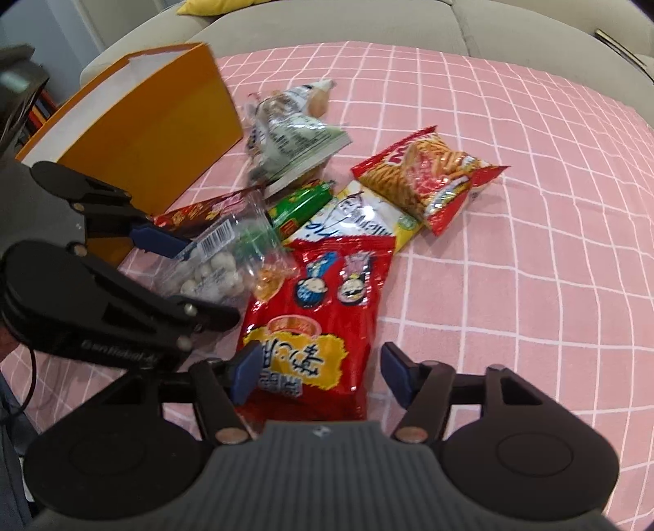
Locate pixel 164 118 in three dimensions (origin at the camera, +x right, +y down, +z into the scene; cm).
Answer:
(-13.1, -13.0, 20.3)

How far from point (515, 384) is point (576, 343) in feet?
0.450

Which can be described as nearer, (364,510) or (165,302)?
(364,510)

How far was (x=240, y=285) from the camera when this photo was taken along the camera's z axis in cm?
16.7

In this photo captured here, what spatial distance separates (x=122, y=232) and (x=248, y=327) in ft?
0.329

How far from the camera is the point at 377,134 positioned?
10.13 inches

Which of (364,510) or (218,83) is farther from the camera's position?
(218,83)

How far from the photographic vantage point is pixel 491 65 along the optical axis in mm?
322

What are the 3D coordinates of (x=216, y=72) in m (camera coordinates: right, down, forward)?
(-0.095, -0.180, 0.214)

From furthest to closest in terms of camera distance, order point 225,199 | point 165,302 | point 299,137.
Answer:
point 225,199, point 299,137, point 165,302

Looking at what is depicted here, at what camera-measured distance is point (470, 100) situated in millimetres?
271

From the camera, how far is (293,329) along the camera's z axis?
5.97 inches

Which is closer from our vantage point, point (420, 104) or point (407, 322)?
point (407, 322)

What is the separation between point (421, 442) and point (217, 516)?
42mm

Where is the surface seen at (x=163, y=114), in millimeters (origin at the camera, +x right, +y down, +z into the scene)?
(-131, -132, 200)

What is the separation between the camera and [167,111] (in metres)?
0.202

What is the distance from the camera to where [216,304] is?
0.161m

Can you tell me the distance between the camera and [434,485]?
40mm

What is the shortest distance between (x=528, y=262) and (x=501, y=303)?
0.136ft

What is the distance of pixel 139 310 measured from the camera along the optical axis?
112mm

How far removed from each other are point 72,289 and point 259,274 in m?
0.102

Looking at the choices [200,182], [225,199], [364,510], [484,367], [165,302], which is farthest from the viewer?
[200,182]

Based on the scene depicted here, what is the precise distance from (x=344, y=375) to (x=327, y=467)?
0.087 meters
